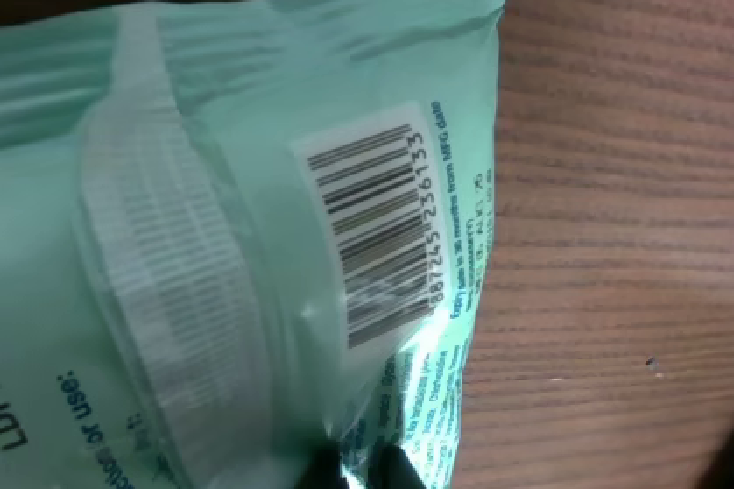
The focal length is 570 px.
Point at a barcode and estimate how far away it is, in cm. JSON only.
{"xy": [368, 160], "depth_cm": 7.4}
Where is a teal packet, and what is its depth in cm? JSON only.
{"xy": [142, 202], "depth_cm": 6.8}
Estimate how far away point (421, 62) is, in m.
0.073
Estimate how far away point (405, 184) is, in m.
0.077
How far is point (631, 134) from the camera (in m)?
0.094
